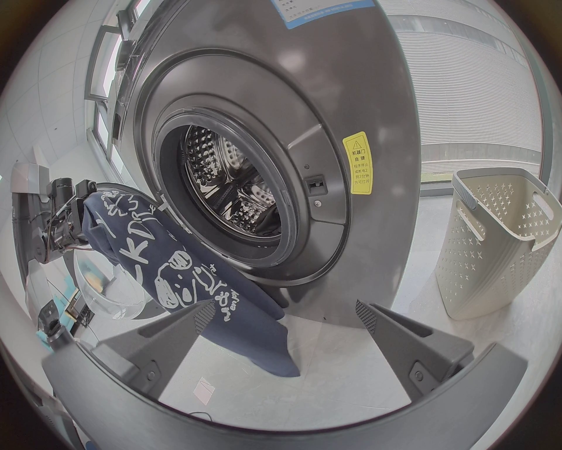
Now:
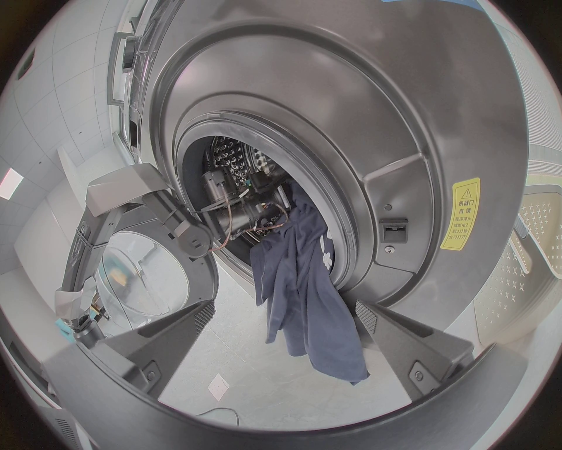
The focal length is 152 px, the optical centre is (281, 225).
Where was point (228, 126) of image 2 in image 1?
[197, 117]
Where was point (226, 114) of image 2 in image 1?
[197, 109]
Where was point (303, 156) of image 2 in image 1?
[247, 135]
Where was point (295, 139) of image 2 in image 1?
[241, 125]
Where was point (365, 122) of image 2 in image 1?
[281, 108]
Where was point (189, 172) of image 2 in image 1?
[165, 158]
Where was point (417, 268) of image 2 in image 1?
[344, 219]
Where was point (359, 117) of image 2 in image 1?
[278, 106]
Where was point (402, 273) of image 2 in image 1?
[335, 227]
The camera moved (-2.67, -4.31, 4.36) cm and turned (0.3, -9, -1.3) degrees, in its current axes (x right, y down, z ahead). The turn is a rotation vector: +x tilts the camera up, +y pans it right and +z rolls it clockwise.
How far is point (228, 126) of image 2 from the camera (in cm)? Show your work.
In image 1: (197, 117)
Lens distortion: too large to triangulate
Depth: about 11.3 cm
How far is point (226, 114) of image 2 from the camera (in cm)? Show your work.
In image 1: (197, 109)
Lens distortion: too large to triangulate
Depth: about 10.6 cm
